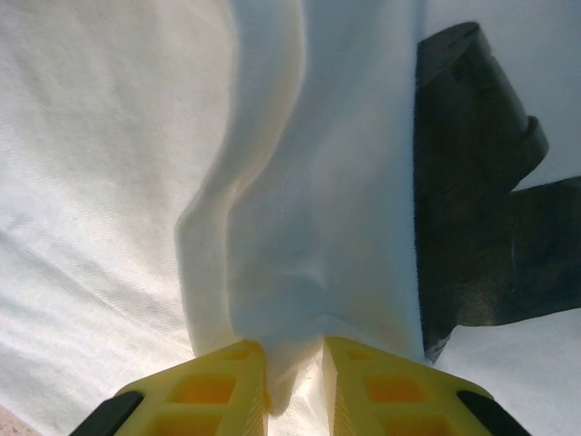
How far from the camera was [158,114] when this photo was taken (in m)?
0.090

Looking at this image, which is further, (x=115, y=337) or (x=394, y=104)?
(x=115, y=337)

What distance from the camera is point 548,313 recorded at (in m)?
0.094

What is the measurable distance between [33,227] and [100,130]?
1.56 inches

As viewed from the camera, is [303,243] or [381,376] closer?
[381,376]

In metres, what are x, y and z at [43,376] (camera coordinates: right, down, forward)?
(-0.090, 0.056, 0.127)

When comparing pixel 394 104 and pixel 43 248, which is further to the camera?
pixel 43 248

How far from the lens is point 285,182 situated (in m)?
0.090

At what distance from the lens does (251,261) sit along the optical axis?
0.097 metres

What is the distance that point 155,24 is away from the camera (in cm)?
8.3

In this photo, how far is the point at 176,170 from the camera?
95 mm

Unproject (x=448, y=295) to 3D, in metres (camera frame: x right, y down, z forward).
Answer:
(0.042, 0.020, 0.096)

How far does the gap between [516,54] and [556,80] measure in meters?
0.011

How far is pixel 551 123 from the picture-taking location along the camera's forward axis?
3.14 inches

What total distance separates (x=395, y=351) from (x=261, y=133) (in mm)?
71

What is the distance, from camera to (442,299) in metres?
0.096

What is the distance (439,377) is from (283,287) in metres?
0.045

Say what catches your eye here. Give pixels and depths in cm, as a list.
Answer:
- white t-shirt (300, 228): 9.3 cm
